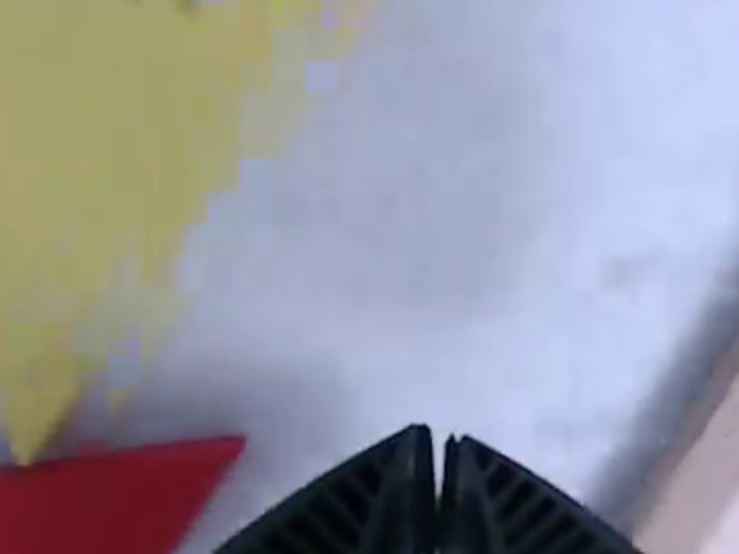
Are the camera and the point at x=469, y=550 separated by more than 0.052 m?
yes

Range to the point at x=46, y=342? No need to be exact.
0.16 m

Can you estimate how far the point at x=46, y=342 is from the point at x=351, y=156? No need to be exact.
0.06 m

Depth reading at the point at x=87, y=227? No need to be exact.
0.16 m

